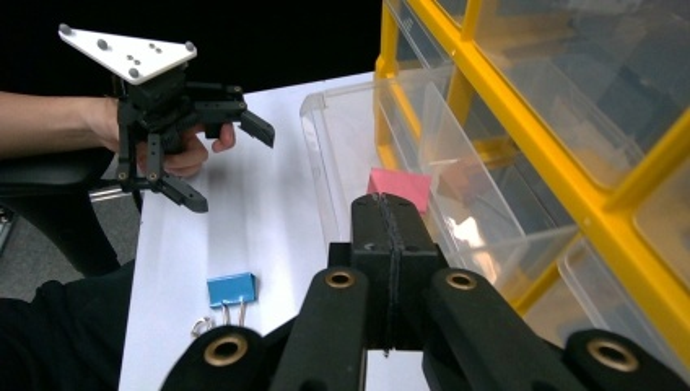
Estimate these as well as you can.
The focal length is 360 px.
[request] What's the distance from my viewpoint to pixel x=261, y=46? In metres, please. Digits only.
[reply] 0.609
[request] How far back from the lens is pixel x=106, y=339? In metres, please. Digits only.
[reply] 0.393
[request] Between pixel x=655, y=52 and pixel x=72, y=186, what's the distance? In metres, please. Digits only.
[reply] 0.499
